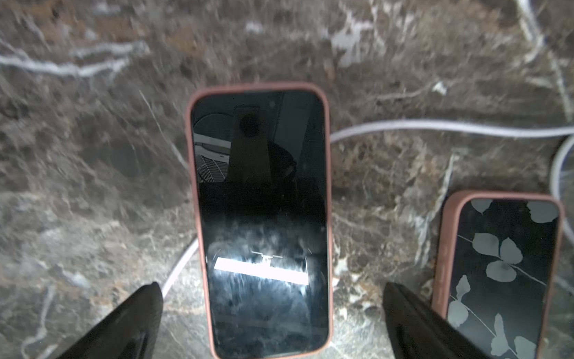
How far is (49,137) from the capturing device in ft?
0.381

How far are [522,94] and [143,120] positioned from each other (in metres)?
0.234

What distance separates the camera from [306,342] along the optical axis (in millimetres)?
151

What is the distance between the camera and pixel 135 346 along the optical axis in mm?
80

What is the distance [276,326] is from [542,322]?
0.181 metres

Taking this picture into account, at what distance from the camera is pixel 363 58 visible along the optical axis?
0.449ft

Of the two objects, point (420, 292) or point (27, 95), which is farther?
point (420, 292)

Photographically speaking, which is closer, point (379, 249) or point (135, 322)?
point (135, 322)

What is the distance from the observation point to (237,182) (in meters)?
0.127

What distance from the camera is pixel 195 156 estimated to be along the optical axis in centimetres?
12.1

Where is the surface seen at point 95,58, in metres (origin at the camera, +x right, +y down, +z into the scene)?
(-0.104, -0.061, 0.114)

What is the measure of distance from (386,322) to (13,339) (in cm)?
20.4

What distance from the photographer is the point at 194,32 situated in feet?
0.394

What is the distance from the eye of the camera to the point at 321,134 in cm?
13.0

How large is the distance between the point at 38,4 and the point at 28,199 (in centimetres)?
9.8

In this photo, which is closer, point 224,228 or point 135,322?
point 135,322

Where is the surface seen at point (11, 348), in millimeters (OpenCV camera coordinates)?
(-161, 93, 130)

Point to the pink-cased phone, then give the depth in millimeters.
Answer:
(261, 220), 132 millimeters
